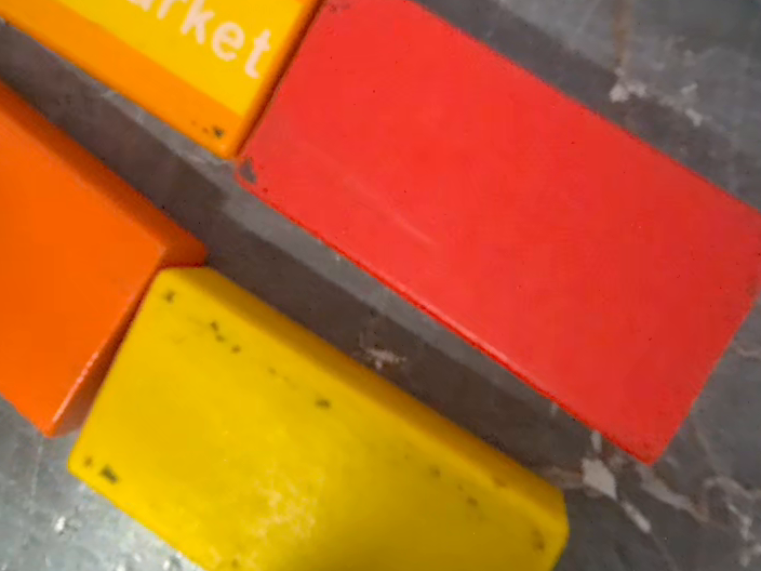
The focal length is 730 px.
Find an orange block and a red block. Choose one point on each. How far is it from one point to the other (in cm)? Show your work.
Orange block: pixel (18, 249), depth ≈ 10.0 cm
Red block: pixel (465, 181), depth ≈ 8.6 cm
Offset across the image ≈ 6.0 cm
Depth offset = 10.0 − 8.6 = 1.4 cm
Distance = √(offset across the image² + depth offset²) = √(6.0² + 1.4²) = 6.2 cm
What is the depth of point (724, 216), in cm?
8.1
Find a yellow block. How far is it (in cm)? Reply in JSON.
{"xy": [307, 482], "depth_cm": 9.1}
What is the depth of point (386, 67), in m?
0.088
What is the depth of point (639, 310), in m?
0.082
